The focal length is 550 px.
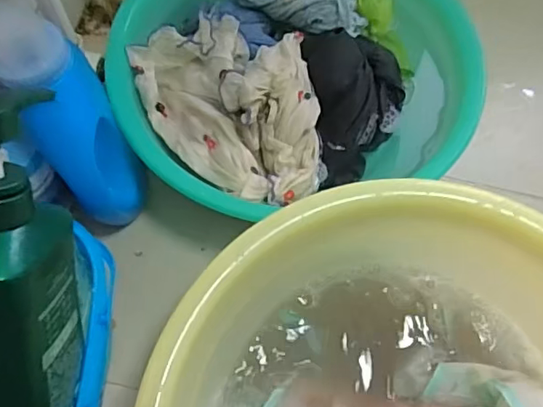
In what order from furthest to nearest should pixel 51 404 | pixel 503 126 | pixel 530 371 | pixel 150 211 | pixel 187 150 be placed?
pixel 503 126 > pixel 150 211 > pixel 187 150 > pixel 530 371 > pixel 51 404

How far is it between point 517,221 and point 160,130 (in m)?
0.34

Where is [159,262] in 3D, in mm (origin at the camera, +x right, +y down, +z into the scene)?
(-117, 62, 589)

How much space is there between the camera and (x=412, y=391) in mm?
473

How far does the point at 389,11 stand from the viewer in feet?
2.01

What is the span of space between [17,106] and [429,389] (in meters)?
0.38

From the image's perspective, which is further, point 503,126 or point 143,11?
point 503,126

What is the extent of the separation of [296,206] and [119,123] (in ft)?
0.65

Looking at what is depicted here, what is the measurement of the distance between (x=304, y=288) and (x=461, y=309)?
0.480 feet

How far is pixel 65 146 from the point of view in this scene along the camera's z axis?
47.6 cm

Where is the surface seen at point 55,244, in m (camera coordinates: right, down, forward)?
(-0.126, 0.024, 0.331)

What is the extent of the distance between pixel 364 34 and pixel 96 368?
438mm

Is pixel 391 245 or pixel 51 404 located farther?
pixel 391 245

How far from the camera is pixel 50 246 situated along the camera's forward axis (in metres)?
0.33

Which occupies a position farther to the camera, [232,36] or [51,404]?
[232,36]

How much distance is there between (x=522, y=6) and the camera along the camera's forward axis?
752 mm

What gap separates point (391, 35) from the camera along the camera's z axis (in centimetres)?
62.1

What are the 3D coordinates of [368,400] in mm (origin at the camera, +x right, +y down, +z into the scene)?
(84, 171, 475)

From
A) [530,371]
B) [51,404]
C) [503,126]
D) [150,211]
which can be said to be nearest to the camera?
[51,404]

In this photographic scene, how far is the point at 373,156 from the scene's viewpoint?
604 millimetres

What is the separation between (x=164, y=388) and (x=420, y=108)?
0.40 meters

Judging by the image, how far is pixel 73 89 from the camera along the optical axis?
454 millimetres

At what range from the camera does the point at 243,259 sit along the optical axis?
40.3 cm
